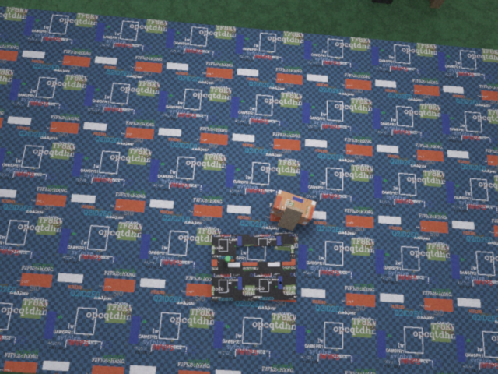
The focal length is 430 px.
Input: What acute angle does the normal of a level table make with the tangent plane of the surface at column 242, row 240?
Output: 90 degrees
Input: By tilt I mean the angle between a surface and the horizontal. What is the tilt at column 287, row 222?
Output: 79 degrees
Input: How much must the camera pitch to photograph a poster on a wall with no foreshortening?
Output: 74 degrees
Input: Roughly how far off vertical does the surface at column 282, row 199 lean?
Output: 89 degrees
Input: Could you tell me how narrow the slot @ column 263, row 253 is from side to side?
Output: 4.1 cm
